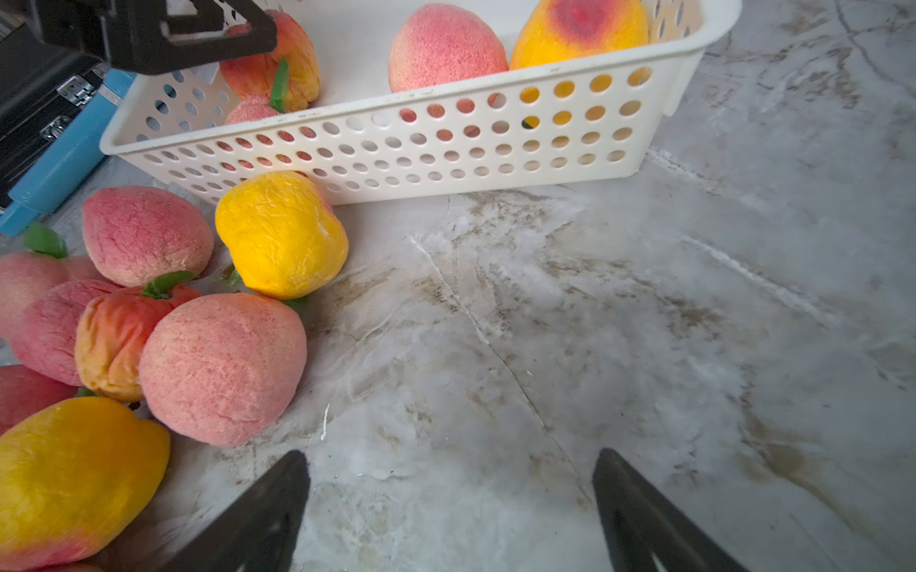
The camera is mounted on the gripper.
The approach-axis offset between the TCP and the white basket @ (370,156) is 13.0 centimetres.
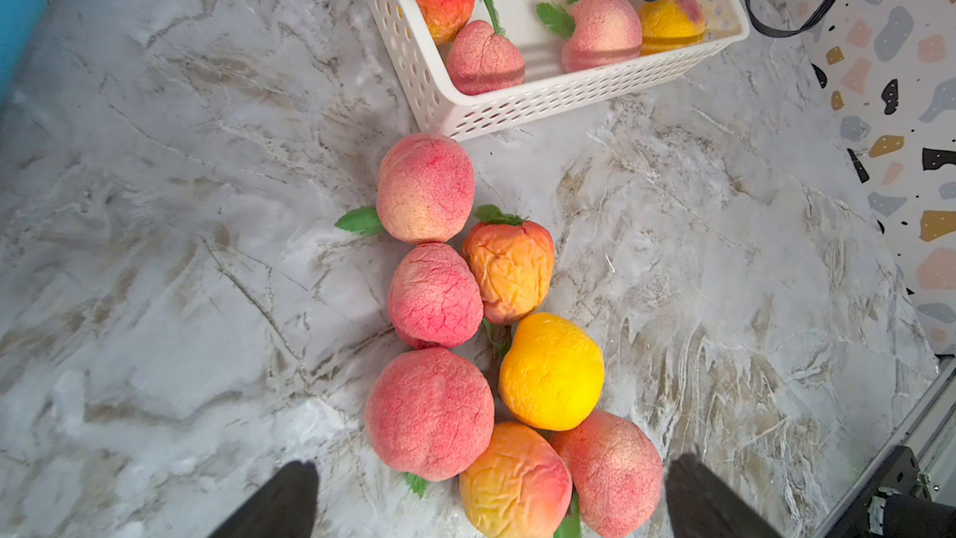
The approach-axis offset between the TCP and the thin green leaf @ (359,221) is 19.7 centimetres.
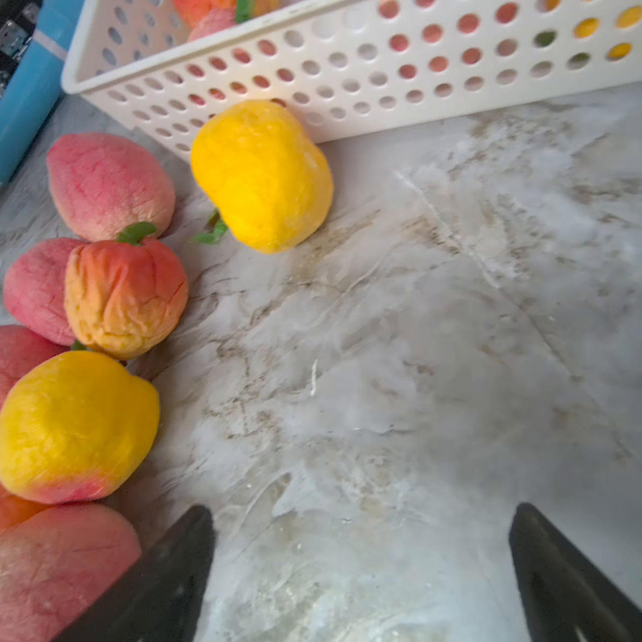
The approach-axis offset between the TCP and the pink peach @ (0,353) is 11.5 centimetres.
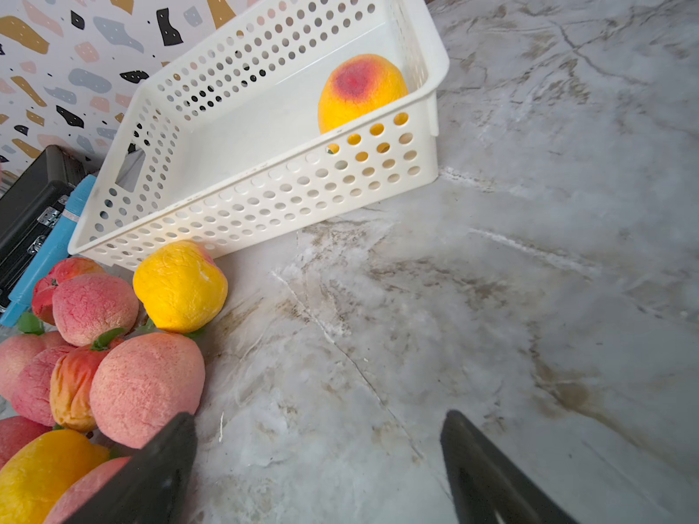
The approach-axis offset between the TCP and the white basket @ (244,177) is 13.3 centimetres.
